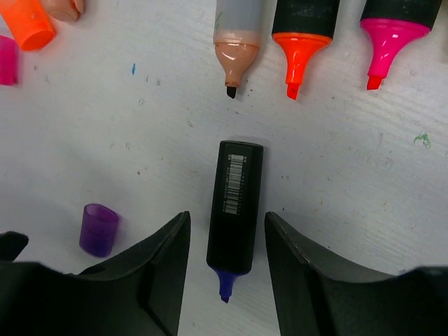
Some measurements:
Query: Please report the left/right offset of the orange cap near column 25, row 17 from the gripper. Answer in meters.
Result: left: 0.119
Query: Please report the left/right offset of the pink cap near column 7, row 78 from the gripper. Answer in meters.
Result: left: 0.150
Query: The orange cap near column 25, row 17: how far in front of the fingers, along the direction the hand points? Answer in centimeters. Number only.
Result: 9.1
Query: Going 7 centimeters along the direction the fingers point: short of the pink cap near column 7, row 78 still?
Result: Yes
